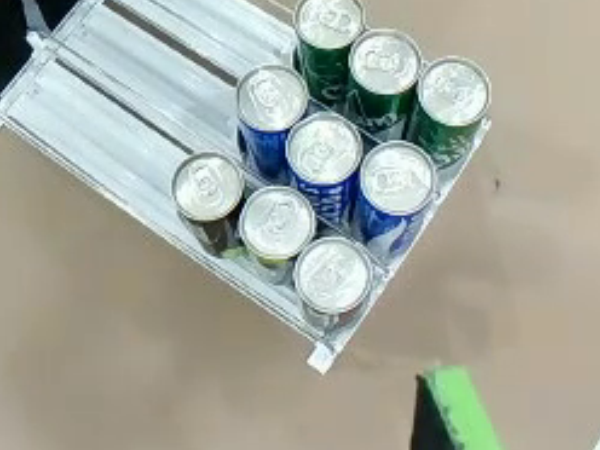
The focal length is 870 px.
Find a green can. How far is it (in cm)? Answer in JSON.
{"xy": [453, 88], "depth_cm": 58.4}
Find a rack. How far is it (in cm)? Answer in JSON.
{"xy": [124, 90], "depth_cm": 77.4}
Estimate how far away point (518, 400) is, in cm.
63.2
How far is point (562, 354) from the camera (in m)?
0.64
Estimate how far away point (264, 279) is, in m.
0.69
